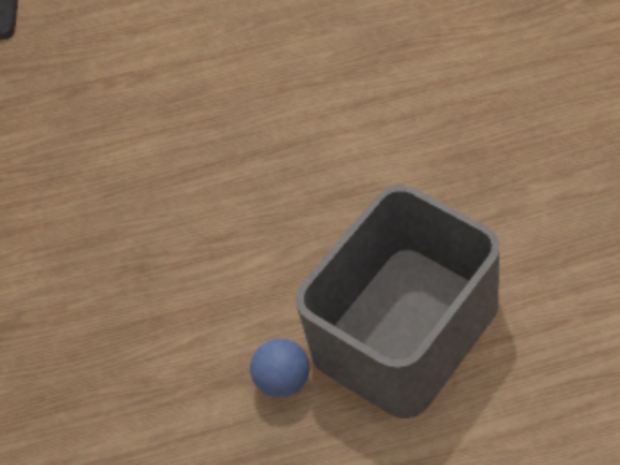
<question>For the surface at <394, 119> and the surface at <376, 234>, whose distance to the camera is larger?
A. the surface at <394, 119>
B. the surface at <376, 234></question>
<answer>A</answer>
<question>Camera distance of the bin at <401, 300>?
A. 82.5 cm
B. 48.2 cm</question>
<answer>A</answer>
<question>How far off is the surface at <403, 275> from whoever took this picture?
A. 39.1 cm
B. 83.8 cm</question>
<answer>B</answer>
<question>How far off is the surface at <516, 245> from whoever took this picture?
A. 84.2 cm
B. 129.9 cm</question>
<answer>A</answer>
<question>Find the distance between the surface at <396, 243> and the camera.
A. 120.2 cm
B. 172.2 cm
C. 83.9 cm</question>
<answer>C</answer>
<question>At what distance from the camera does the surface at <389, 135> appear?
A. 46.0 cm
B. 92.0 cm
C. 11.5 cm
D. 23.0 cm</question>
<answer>B</answer>
